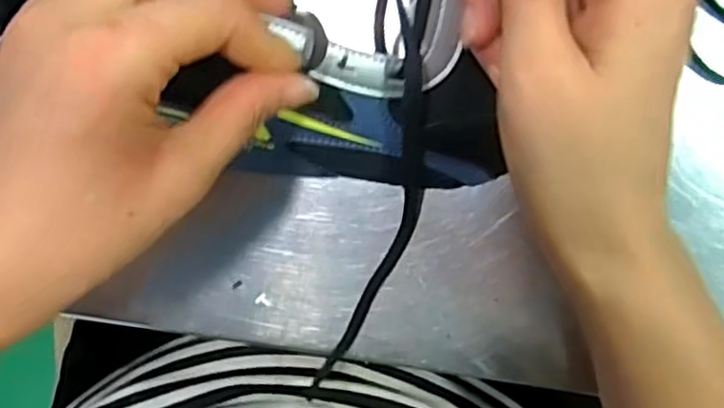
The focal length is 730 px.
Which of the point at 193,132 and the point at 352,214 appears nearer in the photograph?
the point at 193,132

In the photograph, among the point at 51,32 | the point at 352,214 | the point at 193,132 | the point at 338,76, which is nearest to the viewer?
the point at 51,32

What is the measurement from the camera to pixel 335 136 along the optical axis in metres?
0.286

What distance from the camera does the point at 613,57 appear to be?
202 millimetres

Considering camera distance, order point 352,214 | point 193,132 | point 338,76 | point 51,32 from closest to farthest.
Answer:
point 51,32 < point 193,132 < point 338,76 < point 352,214

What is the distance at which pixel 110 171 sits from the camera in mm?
204

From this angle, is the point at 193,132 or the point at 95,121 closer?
the point at 95,121

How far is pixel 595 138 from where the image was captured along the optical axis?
0.209 m

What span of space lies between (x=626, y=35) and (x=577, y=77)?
1.7cm

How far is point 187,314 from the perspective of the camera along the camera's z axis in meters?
0.402

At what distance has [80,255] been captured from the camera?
0.692 ft

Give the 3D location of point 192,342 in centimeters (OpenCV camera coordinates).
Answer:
(-9.3, 7.6, 39.8)

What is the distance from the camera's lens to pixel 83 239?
208mm

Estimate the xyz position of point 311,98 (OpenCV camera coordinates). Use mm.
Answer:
(-18, -37, 256)

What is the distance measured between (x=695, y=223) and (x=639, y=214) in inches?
9.07

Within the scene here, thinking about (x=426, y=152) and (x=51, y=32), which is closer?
(x=51, y=32)

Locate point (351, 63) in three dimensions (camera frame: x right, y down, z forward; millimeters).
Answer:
(-4, -52, 267)

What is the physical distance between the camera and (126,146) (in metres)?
0.205

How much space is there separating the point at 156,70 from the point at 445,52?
11.6cm

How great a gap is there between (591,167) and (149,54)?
130mm

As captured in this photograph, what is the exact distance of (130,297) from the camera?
415 mm

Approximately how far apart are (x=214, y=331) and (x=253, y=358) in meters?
0.035

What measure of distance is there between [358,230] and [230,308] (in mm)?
81
